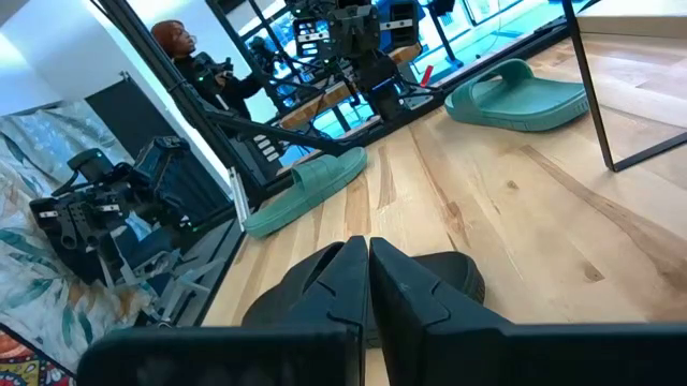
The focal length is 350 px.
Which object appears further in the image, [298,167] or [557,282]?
[298,167]

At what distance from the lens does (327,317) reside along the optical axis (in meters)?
0.061

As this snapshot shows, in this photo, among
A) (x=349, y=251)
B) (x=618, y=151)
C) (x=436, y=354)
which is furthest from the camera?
(x=618, y=151)

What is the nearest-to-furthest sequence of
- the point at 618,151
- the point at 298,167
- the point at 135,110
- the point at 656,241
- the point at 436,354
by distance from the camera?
the point at 436,354, the point at 656,241, the point at 618,151, the point at 298,167, the point at 135,110

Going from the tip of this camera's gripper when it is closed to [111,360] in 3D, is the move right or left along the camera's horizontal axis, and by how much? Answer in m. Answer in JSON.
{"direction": "left", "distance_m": 0.034}

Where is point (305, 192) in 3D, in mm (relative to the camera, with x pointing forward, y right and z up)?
(628, -65, 0)

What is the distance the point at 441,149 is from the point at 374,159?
0.515ft

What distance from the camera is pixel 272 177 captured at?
87.4 cm

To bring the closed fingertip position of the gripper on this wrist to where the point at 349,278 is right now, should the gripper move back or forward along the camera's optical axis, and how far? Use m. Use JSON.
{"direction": "back", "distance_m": 0.032}

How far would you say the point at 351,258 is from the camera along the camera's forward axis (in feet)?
0.287

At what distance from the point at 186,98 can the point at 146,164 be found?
15.7 centimetres

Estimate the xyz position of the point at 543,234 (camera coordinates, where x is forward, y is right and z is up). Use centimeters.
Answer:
(29.9, 17.3, -3.6)

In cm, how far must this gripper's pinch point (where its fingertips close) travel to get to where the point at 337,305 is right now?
4.6

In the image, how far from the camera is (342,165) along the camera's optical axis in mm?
658

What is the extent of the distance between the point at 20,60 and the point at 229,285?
359.9 centimetres

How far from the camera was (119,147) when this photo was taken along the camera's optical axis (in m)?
2.686

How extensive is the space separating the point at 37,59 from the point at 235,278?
356.5cm

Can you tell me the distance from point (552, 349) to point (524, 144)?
0.450 meters

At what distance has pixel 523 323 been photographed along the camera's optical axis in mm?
242

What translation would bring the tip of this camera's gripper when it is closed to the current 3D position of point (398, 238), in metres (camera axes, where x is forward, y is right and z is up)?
(0.301, 0.056, -0.035)

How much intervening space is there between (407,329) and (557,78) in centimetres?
60.0

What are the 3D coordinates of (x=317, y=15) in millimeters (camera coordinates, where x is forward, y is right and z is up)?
(517, -36, 263)

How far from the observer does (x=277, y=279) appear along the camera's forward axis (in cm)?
48.5

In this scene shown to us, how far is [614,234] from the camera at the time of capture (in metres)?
0.261

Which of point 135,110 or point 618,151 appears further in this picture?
point 135,110

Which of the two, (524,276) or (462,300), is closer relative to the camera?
(462,300)

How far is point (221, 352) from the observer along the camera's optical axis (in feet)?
0.114
